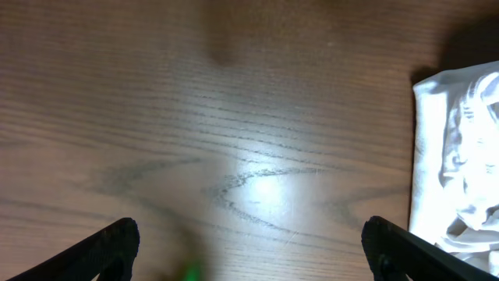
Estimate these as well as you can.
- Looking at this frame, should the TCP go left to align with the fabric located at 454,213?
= No
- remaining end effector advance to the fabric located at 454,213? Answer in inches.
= 4.0
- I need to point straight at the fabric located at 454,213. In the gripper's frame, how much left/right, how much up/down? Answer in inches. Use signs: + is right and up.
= (7.2, -3.3)
